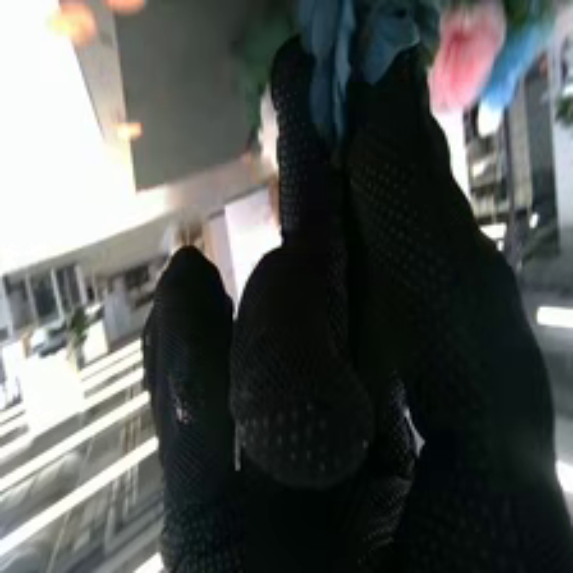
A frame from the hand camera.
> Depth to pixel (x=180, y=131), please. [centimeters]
~18.7 cm
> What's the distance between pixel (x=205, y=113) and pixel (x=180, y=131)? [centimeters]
~1.9 cm
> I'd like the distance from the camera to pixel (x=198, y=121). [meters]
~0.186 m
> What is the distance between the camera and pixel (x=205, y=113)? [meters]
~0.182 m
